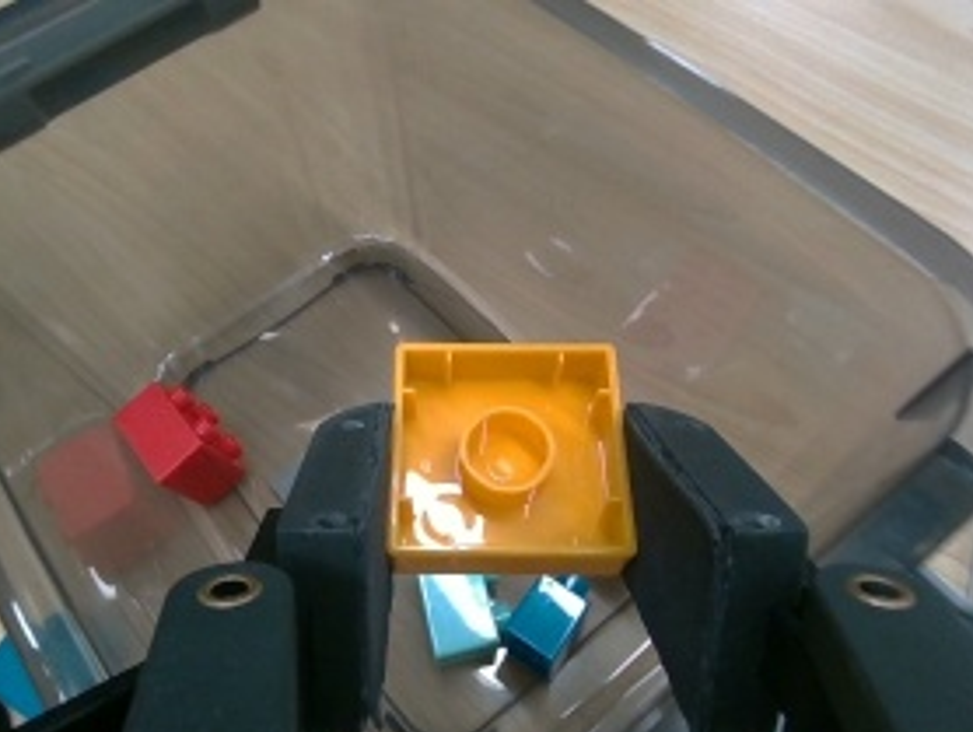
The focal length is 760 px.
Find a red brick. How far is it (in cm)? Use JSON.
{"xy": [180, 439], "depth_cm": 23.7}
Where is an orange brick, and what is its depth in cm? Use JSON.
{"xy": [512, 457], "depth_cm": 9.7}
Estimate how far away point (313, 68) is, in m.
0.254
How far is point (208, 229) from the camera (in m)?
0.275
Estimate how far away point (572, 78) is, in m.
0.188
